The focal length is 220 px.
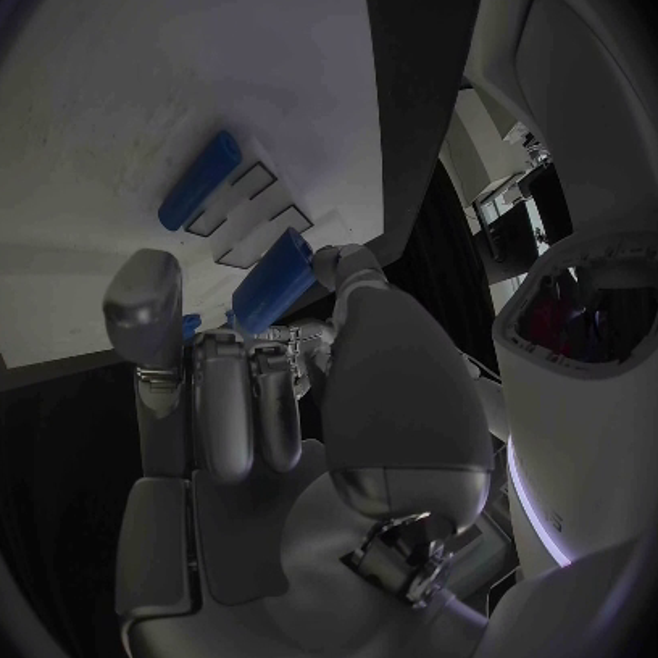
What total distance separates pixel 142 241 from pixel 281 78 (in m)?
0.114

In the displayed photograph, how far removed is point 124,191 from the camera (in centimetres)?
6.4

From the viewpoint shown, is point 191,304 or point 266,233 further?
point 191,304

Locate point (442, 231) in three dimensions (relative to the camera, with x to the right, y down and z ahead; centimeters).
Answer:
(75.4, -49.8, 126.8)

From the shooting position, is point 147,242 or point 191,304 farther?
point 191,304

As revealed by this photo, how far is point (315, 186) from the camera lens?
0.146 meters

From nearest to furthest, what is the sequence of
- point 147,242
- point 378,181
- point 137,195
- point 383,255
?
point 137,195, point 147,242, point 378,181, point 383,255

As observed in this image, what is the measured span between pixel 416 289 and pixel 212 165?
1.467 metres

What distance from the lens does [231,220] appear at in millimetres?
114

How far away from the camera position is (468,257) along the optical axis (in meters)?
1.235

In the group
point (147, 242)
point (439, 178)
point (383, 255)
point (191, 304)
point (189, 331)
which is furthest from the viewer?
point (439, 178)

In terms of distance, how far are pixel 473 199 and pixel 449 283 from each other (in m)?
0.476

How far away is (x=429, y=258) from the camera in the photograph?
1328 mm

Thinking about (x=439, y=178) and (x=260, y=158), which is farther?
(x=439, y=178)

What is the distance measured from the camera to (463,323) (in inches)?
51.95

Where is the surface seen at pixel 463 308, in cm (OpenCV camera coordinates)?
(90.1, -9.8, 130.5)

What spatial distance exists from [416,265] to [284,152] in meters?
1.416

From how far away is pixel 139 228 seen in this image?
0.090 m

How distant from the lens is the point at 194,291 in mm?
207

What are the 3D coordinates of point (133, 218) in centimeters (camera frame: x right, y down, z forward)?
(-10.7, -4.9, 8.1)

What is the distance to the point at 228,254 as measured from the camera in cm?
13.5

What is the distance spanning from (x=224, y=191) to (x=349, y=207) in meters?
0.136

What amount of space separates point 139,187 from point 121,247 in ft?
0.154
